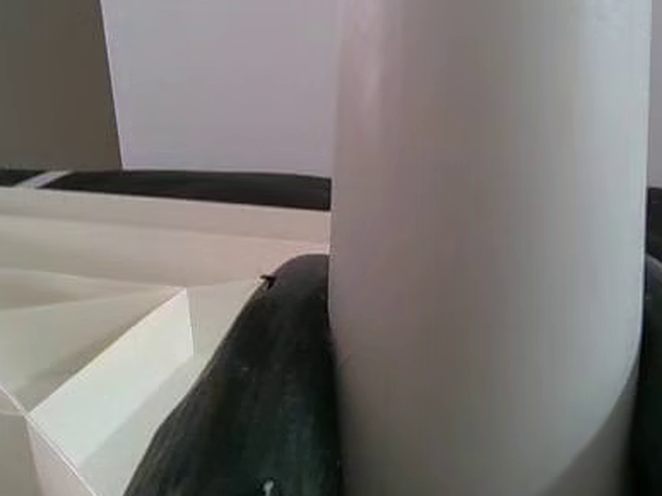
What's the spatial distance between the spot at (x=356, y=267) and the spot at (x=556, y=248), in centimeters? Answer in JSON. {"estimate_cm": 2}
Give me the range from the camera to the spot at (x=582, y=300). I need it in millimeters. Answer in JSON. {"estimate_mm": 59}
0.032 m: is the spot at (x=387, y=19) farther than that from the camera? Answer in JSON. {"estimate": true}
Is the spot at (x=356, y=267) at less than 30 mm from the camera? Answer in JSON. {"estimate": false}
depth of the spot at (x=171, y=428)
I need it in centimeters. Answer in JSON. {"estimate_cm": 6}
